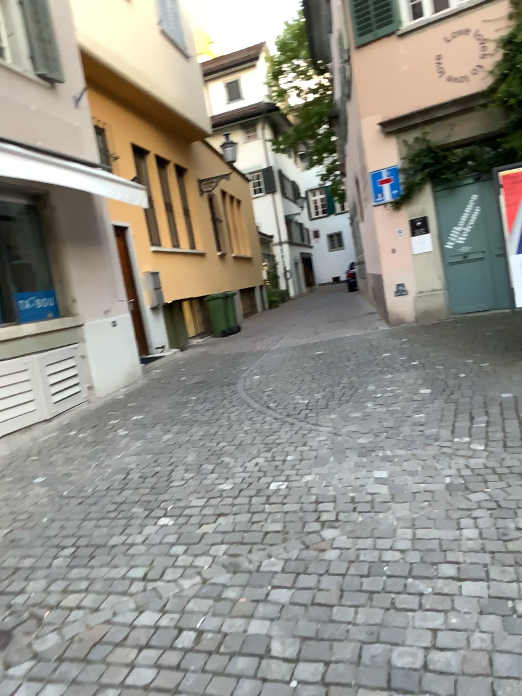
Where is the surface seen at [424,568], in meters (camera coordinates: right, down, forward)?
(0.71, 0.99, 2.50)

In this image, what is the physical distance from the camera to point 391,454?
3941 mm

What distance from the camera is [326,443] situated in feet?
14.3

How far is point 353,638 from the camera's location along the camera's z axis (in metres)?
2.10

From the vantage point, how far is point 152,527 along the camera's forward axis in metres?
3.26

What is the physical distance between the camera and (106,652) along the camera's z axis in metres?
2.20

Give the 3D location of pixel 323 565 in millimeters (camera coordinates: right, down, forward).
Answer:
(292, 1029, 2631)

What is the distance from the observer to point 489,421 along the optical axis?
428 cm

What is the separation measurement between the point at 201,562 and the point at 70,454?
7.90ft

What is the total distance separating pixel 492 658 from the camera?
1917mm

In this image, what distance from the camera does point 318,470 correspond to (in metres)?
3.81

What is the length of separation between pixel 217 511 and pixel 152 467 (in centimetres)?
107

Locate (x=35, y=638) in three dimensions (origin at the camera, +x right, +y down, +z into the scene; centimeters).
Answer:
(-93, 123, 238)

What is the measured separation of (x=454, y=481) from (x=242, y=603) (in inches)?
60.8

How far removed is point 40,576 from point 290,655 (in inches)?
57.2

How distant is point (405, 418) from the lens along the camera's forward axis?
4.66m
